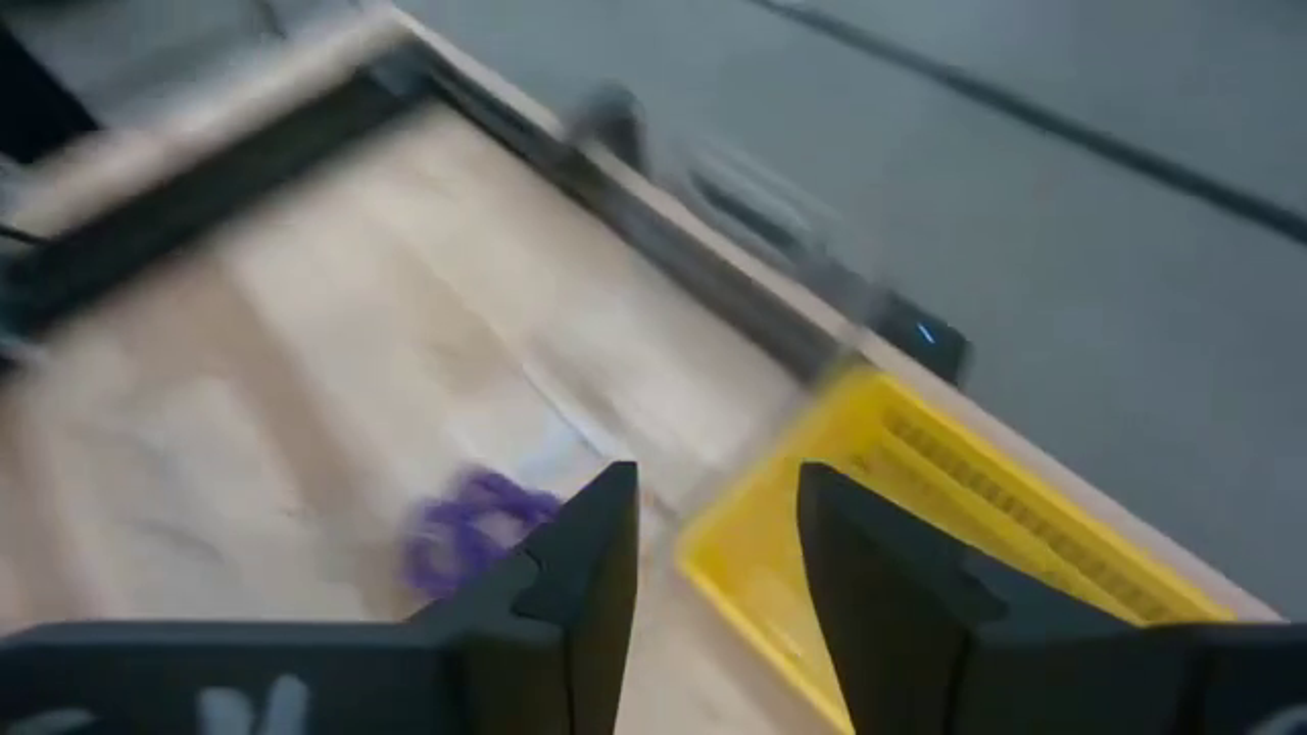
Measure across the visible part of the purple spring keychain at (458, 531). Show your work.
Actual span ≈ 6.6 cm
Opposite edges: (403, 574), (518, 487)
Span in the image = sqrt((518 - 403)^2 + (574 - 487)^2) = 144 px
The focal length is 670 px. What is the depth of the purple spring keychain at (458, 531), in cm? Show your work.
Distance from the camera = focal length * actual span / span in the image = 670 * 6.6 / 144 = 30.7 cm
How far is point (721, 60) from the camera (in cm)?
192.6
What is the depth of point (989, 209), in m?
1.51
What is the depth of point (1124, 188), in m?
1.50
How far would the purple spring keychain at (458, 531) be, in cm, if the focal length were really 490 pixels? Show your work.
Distance from the camera = focal length * actual span / span in the image = 490 * 6.6 / 144 = 22.5 cm
